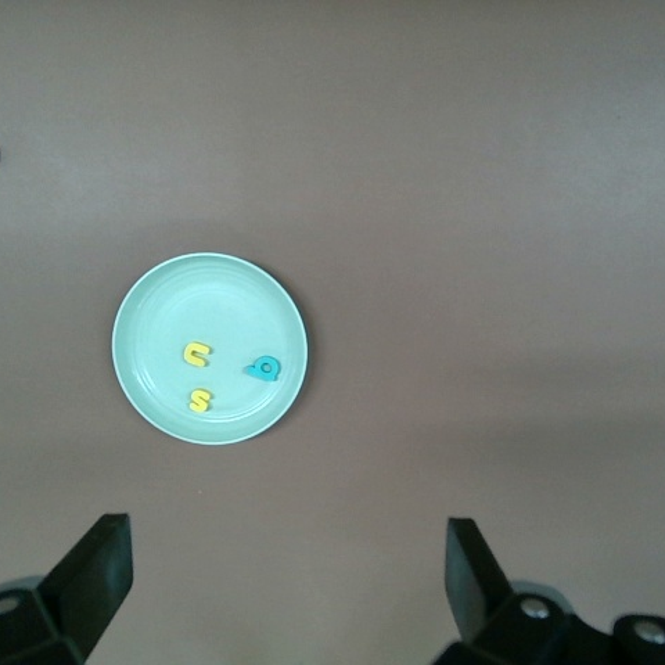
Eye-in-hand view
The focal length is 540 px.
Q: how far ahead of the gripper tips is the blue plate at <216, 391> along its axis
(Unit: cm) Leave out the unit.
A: 40.6
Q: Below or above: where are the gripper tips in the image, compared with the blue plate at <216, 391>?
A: below
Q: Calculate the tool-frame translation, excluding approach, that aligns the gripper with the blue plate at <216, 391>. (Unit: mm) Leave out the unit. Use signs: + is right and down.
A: -105, 48
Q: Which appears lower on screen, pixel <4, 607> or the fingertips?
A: pixel <4, 607>
